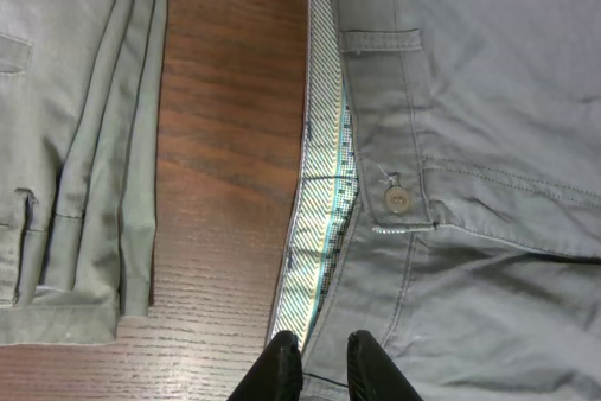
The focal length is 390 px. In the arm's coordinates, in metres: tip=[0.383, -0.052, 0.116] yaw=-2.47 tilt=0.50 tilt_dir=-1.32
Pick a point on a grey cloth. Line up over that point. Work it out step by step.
Grey cloth: pixel (51, 63)
Where the gripper would land: (275, 272)
Offset right in the image ≈ -0.103 m
Offset up in the image ≈ 0.100 m
Image right, in the arm's axes = (cos(yaw), sin(yaw)) = (cos(-2.47), sin(-2.47)) = (-0.783, -0.622)
Image up, in the arm's axes = (-sin(yaw), cos(yaw)) = (0.622, -0.783)
Move = offset right * image right + offset up * image up = -0.103 * (-0.783, -0.622) + 0.100 * (0.622, -0.783) = (0.143, -0.014) m
New position = tip + move = (0.383, -0.052) + (0.143, -0.014) = (0.526, -0.066) m
Length of the move = sqrt(0.143^2 + (-0.014)^2) = 0.144 m
Lined up before moving (within 0.02 m)? 0.144 >= 0.02, so no
